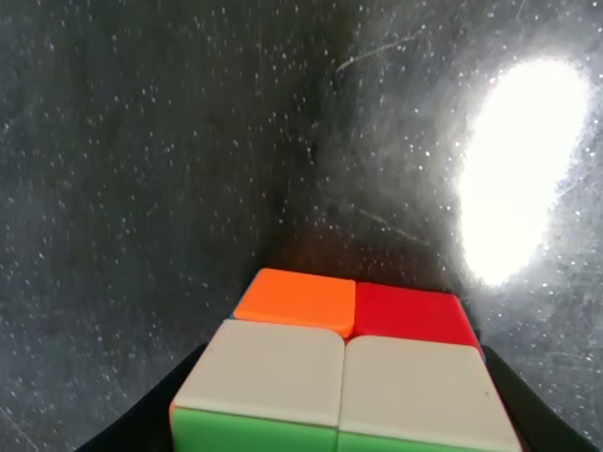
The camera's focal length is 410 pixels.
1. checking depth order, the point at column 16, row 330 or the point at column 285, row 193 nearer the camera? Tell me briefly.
The point at column 285, row 193 is nearer the lens.
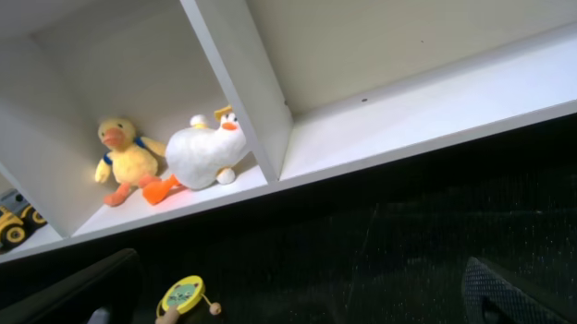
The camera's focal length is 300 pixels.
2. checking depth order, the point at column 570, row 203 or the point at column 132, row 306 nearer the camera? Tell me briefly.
The point at column 132, row 306 is nearer the lens.
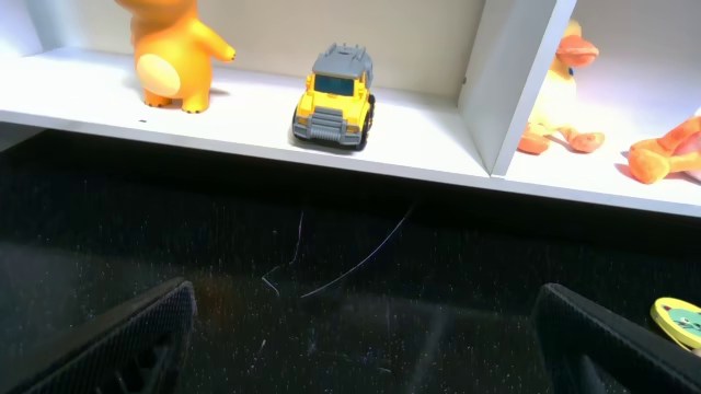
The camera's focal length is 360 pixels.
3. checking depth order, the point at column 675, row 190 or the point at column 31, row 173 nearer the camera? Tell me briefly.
The point at column 675, row 190 is nearer the lens.
